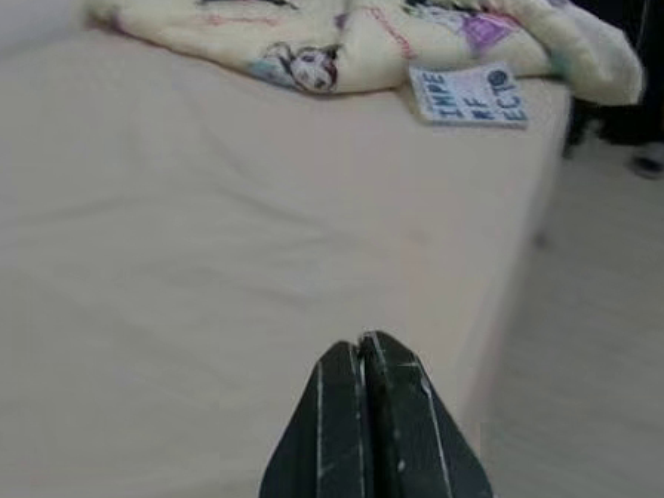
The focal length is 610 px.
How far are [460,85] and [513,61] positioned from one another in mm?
177

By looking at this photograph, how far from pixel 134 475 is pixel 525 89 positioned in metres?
1.061

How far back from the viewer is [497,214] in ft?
2.853

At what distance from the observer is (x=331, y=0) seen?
1.314 metres

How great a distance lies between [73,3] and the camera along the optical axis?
1.114 m

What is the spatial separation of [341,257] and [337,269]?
0.081 ft

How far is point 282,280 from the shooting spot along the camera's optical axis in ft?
2.249

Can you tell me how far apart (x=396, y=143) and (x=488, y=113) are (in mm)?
215

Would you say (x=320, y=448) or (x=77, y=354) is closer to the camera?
(x=320, y=448)

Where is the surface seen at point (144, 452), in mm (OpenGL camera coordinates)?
(-157, -170, -496)

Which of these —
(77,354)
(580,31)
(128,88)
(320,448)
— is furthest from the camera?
(580,31)

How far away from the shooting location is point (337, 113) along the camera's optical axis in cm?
101.5

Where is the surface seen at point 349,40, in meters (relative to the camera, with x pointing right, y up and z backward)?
(0.029, 0.367, -1.070)

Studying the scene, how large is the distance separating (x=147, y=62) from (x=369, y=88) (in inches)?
15.61

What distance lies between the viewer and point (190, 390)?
1.812 feet

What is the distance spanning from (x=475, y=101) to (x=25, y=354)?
2.779ft

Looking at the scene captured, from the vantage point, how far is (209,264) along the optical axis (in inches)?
27.07

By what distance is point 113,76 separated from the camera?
100.1 centimetres

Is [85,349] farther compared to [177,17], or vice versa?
[177,17]

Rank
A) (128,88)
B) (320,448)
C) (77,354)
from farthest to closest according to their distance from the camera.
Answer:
1. (128,88)
2. (77,354)
3. (320,448)

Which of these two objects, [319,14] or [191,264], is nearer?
[191,264]

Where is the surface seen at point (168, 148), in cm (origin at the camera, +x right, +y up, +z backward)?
(-23.5, 14.3, -86.0)

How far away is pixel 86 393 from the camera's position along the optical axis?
1.741ft
